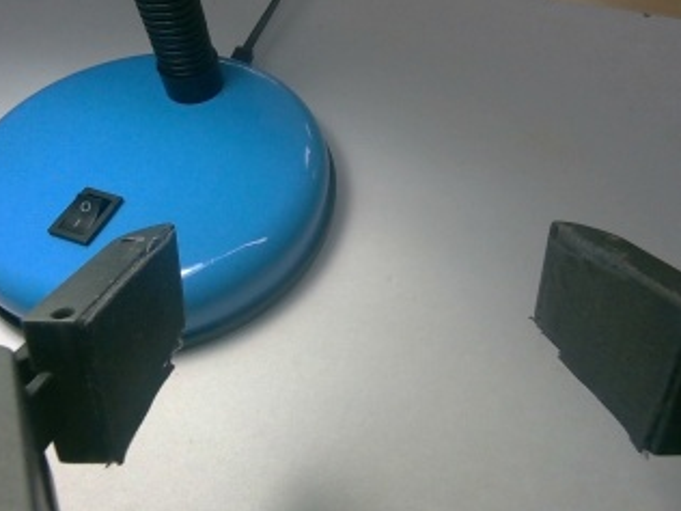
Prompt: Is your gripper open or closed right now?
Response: It is open.

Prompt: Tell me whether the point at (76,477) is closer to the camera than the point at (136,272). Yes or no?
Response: no

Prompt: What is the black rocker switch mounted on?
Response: The rounded blue base.

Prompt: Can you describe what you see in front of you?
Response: I see a shiny blue, rounded base with a black rocker switch and a black ribbed neck rising from it, probably a desk lamp. It sits on a plain light grey surface, with a dark cable running off behind it. My two dark gripper fingers are in the foreground, one on each side.

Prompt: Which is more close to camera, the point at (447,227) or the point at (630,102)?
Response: point at (447,227)

